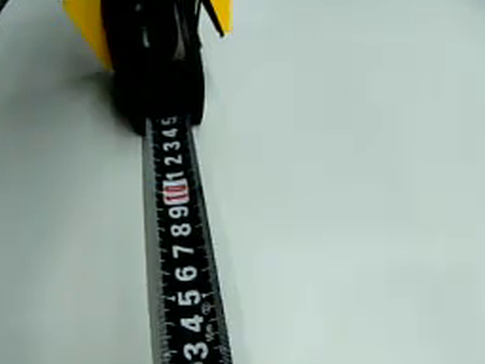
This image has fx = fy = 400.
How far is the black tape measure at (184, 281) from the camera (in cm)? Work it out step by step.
True size: about 2.4 cm
Edges: (152, 287), (216, 276)
Apparent size = sqrt((216 - 152)^2 + (287 - 276)^2) = 65 px
Depth = focal length * true size / apparent size = 400 * 2.4 / 65 = 14.8 cm
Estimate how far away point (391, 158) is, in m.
0.192
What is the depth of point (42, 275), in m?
0.168
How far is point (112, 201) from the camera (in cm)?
18.9
